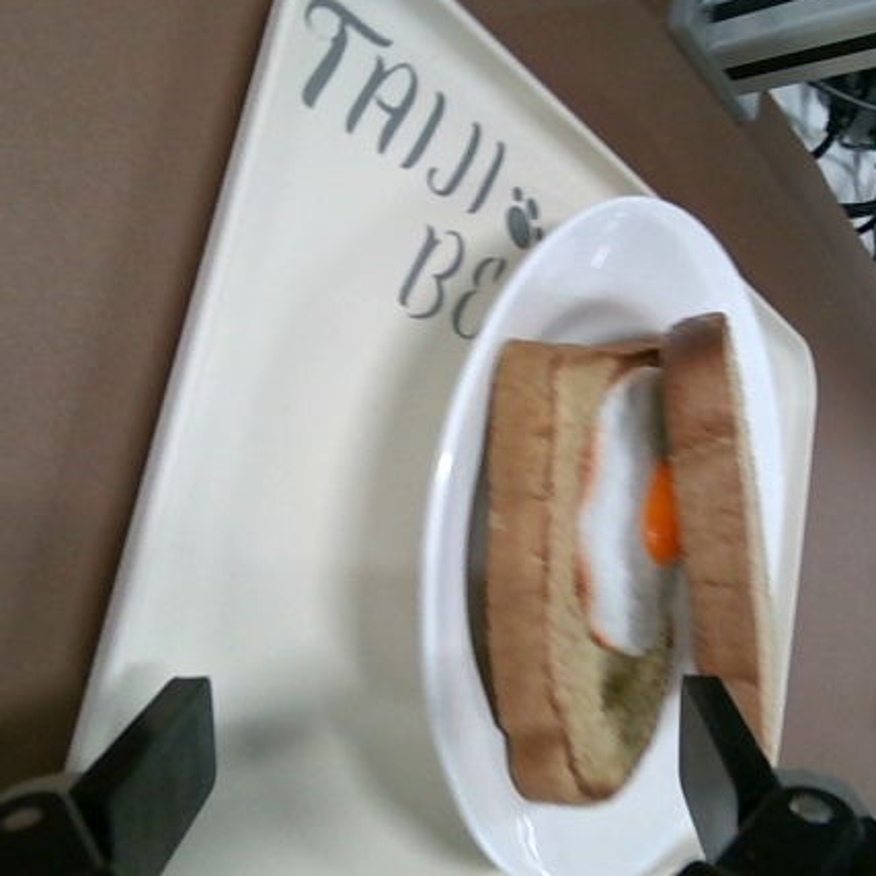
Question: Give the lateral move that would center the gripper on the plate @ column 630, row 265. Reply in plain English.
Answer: For the plate @ column 630, row 265: 5.4 cm right.

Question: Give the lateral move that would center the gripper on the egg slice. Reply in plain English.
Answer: For the egg slice: 4.7 cm right.

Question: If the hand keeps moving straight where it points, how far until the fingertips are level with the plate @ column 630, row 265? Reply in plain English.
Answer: I'd say 11.5 cm.

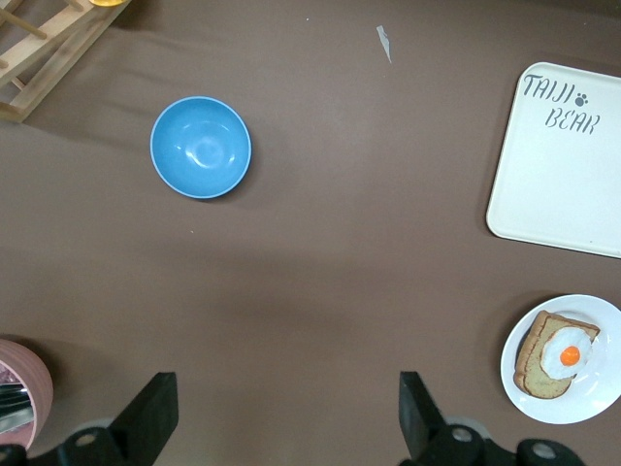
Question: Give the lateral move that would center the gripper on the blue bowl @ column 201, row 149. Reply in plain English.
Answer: For the blue bowl: 15.2 cm left.

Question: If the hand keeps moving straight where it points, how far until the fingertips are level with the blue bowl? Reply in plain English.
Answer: I'd say 38.8 cm.

